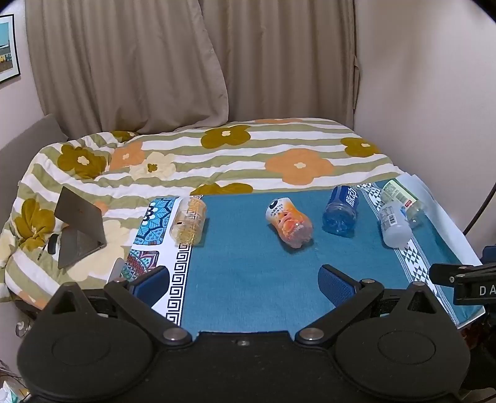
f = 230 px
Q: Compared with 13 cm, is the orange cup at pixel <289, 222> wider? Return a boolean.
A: false
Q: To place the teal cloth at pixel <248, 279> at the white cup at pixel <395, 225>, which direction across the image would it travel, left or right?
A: right
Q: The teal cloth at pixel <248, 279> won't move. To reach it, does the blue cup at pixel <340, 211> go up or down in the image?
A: down
